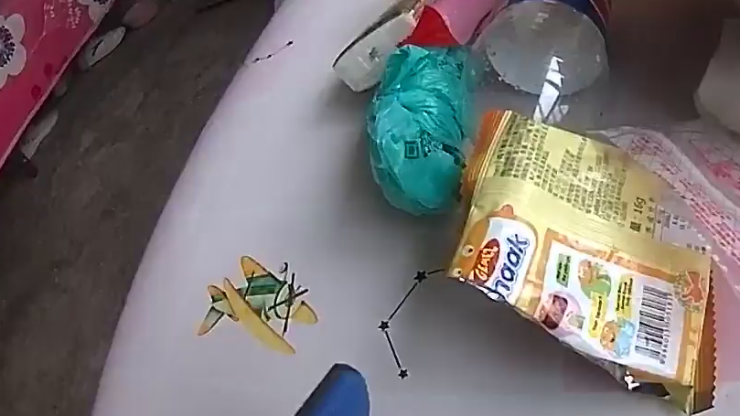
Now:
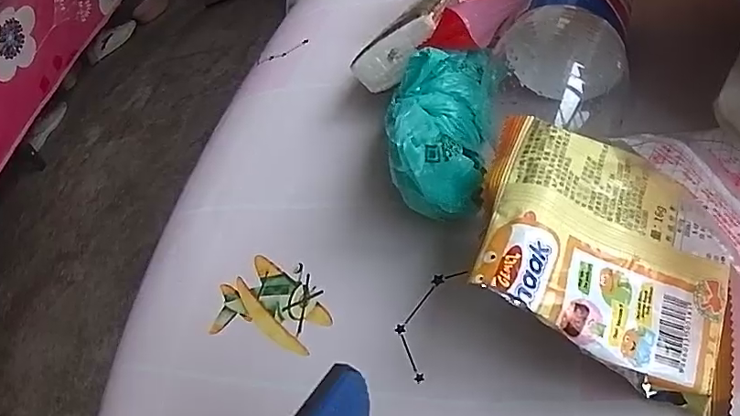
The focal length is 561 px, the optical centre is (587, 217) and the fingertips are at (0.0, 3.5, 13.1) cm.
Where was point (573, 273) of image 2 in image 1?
[551, 266]
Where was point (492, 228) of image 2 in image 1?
[470, 222]
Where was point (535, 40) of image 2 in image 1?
[514, 35]
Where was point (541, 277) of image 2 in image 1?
[518, 270]
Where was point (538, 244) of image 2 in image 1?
[515, 236]
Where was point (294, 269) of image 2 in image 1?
[279, 268]
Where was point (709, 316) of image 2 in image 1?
[690, 307]
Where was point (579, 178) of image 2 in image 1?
[557, 171]
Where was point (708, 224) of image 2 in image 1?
[687, 214]
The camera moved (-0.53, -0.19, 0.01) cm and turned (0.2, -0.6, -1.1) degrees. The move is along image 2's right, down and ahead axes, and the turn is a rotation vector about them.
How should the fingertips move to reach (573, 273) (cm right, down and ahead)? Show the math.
Match in image 1: (551, 266)
Lens distortion: small
Without the rotation = (551, 266) rotated by (-0.2, 0.6, 1.1) degrees = (556, 267)
Disparity in x = 556 - 573 = -17 px
Pixels from centre = 556 - 587 = -31 px
Depth = (focal length · move right - pixels from centre · move ahead) / disparity = (561 · (-0.53) - (-31) · 0.01) / (-17) = (-297.33 - (-0.31)) / (-17) = -297.02 / (-17) = 17.5 cm
Right of the camera = (x - centre x) · depth / focal length = (573 - 587) · 17.5 / 561 = -0.4 cm
Down from the camera = (y - centre y) · depth / focal length = (273 - 217) · 17.5 / 561 = 1.7 cm
From the fingertips = (right, down, depth) - fingertips = (-0.4, 1.7, 17.5) - (0.0, 3.5, 13.1) = (-0.4, -1.8, 4.4) cm
Between the fingers? no
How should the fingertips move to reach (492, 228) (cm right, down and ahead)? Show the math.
Match in image 1: (470, 222)
Lens distortion: small
Without the rotation = (470, 222) rotated by (-0.2, 0.6, 1.1) degrees = (476, 222)
Disparity in x = 476 - 492 = -16 px
Pixels from centre = 476 - 587 = -111 px
Depth = (focal length · move right - pixels from centre · move ahead) / disparity = (561 · (-0.53) - (-111) · 0.01) / (-16) = (-297.33 - (-1.11)) / (-16) = -296.22 / (-16) = 18.5 cm
Right of the camera = (x - centre x) · depth / focal length = (492 - 587) · 18.5 / 561 = -3.1 cm
Down from the camera = (y - centre y) · depth / focal length = (228 - 217) · 18.5 / 561 = 0.4 cm
From the fingertips = (right, down, depth) - fingertips = (-3.1, 0.4, 18.5) - (0.0, 3.5, 13.1) = (-3.1, -3.1, 5.4) cm
Between the fingers? no
